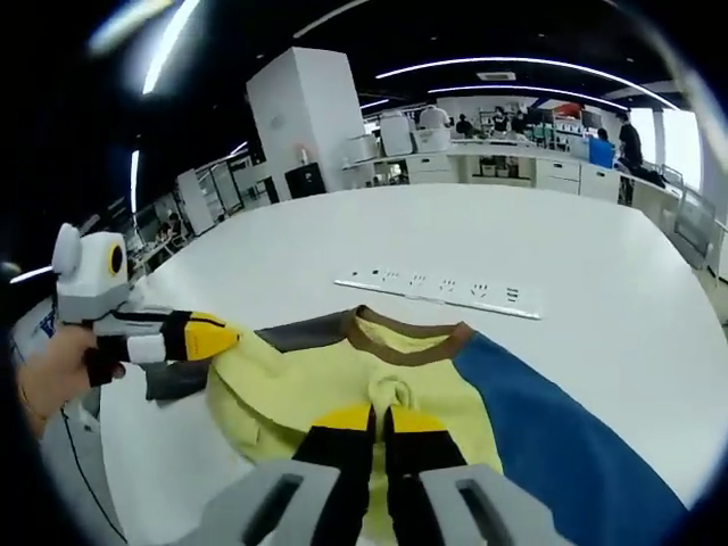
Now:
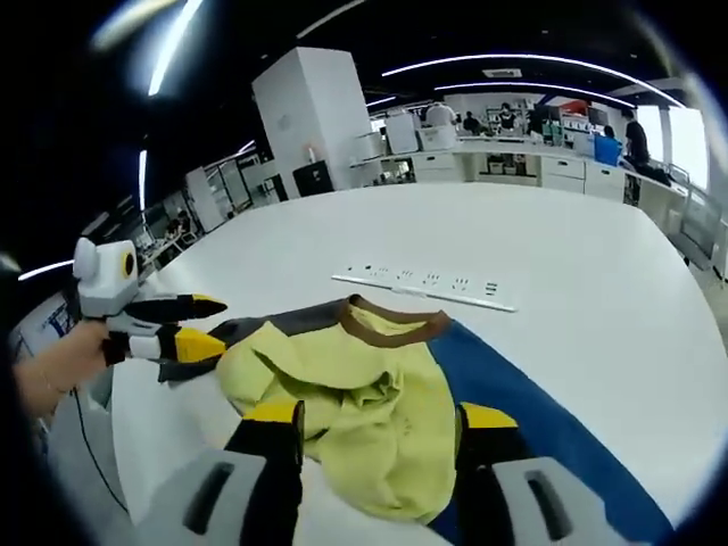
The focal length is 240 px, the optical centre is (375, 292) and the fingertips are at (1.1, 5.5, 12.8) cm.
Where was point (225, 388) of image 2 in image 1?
[216, 412]
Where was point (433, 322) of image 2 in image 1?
[455, 335]
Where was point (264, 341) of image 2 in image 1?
[258, 359]
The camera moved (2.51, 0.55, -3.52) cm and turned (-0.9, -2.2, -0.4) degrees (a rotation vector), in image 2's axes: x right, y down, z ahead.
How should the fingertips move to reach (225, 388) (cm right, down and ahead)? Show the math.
Same point in image 1: (216, 412)
Lens distortion: too large to triangulate
Depth by eye ≈ 22.1 cm
Right of the camera ≈ -17.2 cm
Down from the camera ≈ 11.0 cm
Offset = (right, down, depth) - fingertips = (-17.2, 11.0, 22.1) - (1.1, 5.5, 12.8) = (-18.3, 5.5, 9.3) cm
Would closing now pinch that exact spot? no
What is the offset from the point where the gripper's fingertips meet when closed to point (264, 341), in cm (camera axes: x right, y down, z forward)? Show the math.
Same point in image 1: (258, 359)
Lens distortion: too large to triangulate
Depth by eye ≈ 24.7 cm
Right of the camera ≈ -12.5 cm
Down from the camera ≈ 5.5 cm
Offset = (right, down, depth) - fingertips = (-12.5, 5.5, 24.7) - (1.1, 5.5, 12.8) = (-13.6, 0.0, 11.9) cm
Would closing now pinch that exact spot? no
